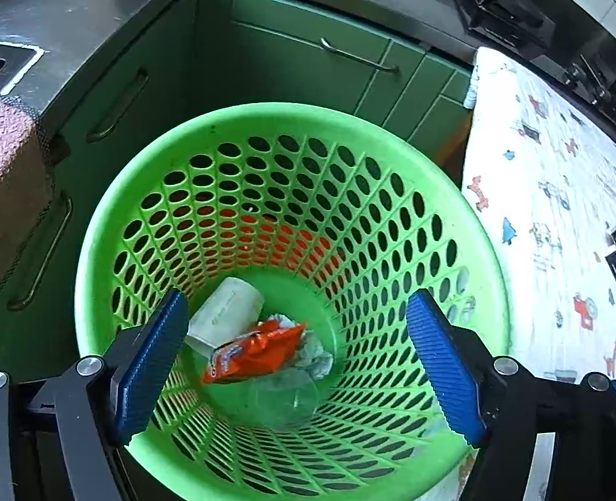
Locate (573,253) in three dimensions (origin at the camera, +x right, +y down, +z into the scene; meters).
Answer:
(0.267, 0.013, 0.285)

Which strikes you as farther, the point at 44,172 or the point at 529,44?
the point at 529,44

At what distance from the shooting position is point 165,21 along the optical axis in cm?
37.2

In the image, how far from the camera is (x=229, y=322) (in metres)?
0.356

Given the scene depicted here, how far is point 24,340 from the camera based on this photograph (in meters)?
0.261

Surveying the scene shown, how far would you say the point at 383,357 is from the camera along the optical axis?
0.336 meters

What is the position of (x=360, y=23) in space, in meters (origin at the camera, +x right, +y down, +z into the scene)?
(0.084, -0.342, 0.458)

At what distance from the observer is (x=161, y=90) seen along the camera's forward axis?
46.6 cm

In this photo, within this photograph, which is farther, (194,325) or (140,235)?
(194,325)

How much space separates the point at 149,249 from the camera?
247mm

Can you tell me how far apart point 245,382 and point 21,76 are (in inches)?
15.57

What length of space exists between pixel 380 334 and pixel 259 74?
0.478 metres

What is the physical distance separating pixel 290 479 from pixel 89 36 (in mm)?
415

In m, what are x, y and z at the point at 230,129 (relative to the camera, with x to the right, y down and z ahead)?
(-0.053, -0.082, 0.229)

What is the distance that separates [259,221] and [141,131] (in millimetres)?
254

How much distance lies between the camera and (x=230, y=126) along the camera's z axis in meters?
0.227

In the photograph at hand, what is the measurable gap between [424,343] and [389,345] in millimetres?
235

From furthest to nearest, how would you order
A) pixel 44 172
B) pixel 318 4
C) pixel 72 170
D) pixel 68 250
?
pixel 318 4 → pixel 68 250 → pixel 72 170 → pixel 44 172

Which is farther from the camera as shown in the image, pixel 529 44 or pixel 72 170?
pixel 529 44

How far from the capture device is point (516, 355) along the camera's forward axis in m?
0.224

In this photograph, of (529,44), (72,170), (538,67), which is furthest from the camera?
(529,44)

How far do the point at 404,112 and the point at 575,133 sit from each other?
31.3cm

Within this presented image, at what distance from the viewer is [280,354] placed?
1.057 ft
